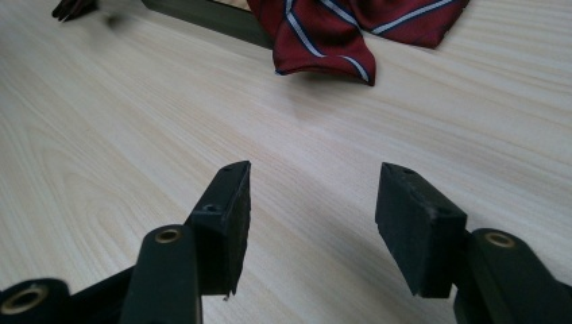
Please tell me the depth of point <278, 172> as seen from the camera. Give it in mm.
166mm

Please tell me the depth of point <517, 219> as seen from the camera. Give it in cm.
12.4cm

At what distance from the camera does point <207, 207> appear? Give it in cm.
7.2cm

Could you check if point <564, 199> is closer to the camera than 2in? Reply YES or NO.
NO

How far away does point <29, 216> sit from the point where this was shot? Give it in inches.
8.0in

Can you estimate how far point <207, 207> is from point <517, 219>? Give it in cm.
13.0cm

